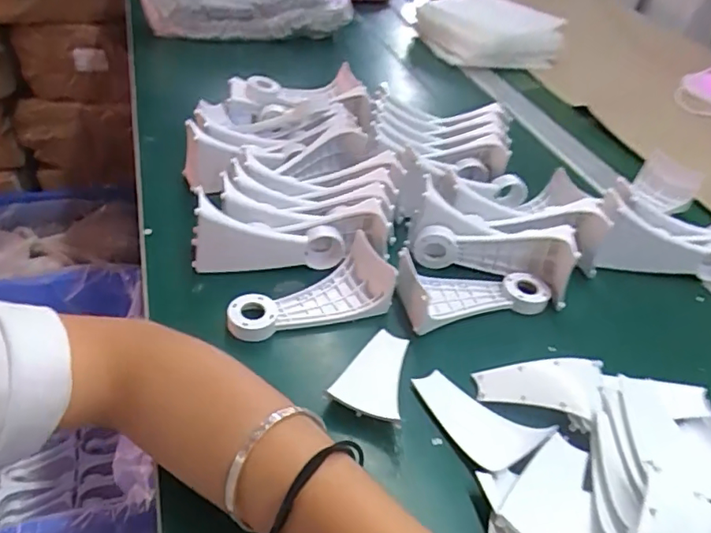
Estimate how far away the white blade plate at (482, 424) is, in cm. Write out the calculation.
Edge pixels: (412, 380), (544, 442)
Physical size ≈ 8.9 cm
Size in pixels = √((544 - 412)² + (442 - 380)²) = 146 px
Focal length ≈ 560 px
Depth = focal length · physical size / size in pixels = 560 · 8.9 / 146 = 34.1 cm
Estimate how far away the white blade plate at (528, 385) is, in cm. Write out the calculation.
Edge pixels: (471, 374), (598, 394)
Physical size ≈ 8.1 cm
Size in pixels = √((598 - 471)² + (394 - 374)²) = 129 px
Depth = focal length · physical size / size in pixels = 560 · 8.1 / 129 = 35.2 cm
